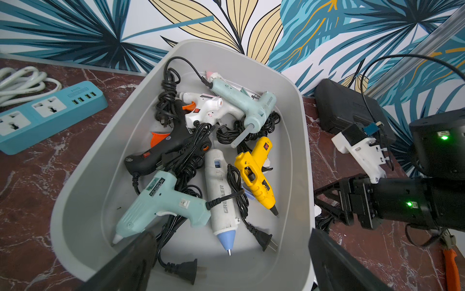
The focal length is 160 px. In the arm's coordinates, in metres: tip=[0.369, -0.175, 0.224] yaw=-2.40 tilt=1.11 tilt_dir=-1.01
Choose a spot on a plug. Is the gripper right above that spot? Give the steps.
Plug: pixel (262, 237)
Where the gripper would land: (189, 255)
Gap right in the picture ≈ 0.121 m
Gap up in the picture ≈ 0.027 m
Picture right, in the arm's axes = (cos(yaw), sin(yaw)) = (cos(-2.40), sin(-2.40)) = (-0.737, -0.675)
Picture up, in the arm's axes = (-sin(yaw), cos(yaw)) = (0.675, -0.737)
Move = gap right · picture right + gap up · picture up = 0.121 · (-0.737, -0.675) + 0.027 · (0.675, -0.737) = (-0.071, -0.102) m
Target = tip + move = (0.369, -0.175) + (-0.071, -0.102) = (0.298, -0.277) m
Distance to move = √((-0.071)² + (-0.102)²) = 0.124 m
Lined up (within 0.02 m)? 0.124 ≥ 0.02, so no
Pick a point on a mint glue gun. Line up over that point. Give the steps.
Mint glue gun: pixel (257, 110)
Where the gripper would land: (189, 255)
Gap right in the picture ≈ 0.102 m
Gap up in the picture ≈ 0.251 m
Picture right, in the arm's axes = (cos(yaw), sin(yaw)) = (cos(-2.40), sin(-2.40)) = (-0.737, -0.675)
Picture up, in the arm's axes = (-sin(yaw), cos(yaw)) = (0.675, -0.737)
Move = gap right · picture right + gap up · picture up = 0.102 · (-0.737, -0.675) + 0.251 · (0.675, -0.737) = (0.094, -0.254) m
Target = tip + move = (0.369, -0.175) + (0.094, -0.254) = (0.463, -0.429) m
Distance to move = √(0.094² + (-0.254)²) = 0.271 m
Lined up before the move (within 0.02 m)? 0.271 ≥ 0.02, so no
